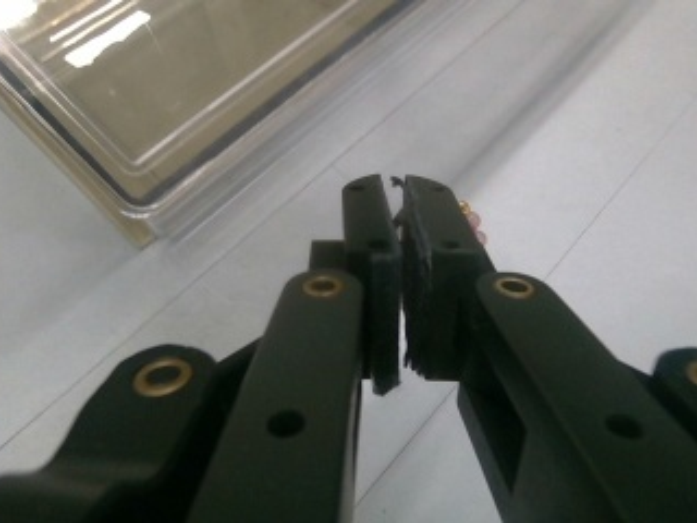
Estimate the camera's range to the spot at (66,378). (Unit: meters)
0.159 m
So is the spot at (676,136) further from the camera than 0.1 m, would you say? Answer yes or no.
yes
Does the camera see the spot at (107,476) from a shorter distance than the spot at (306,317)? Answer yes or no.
yes
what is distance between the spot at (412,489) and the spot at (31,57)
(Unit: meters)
0.234 m
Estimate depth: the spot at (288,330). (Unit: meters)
0.070 m
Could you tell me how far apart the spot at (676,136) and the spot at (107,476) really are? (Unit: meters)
0.238 m
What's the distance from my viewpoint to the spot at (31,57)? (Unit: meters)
0.209 m
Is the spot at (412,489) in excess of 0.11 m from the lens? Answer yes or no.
yes
